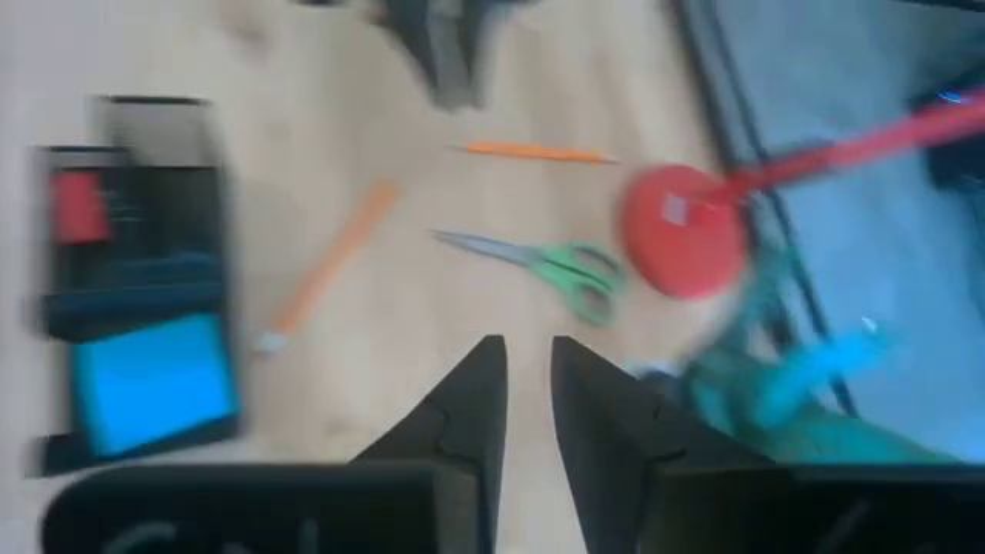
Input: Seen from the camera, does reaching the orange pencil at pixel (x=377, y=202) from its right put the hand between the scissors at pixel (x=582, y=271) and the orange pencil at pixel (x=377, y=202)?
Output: Yes.
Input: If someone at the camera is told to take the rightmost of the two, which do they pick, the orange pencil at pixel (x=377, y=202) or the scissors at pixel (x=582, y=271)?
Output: The scissors.
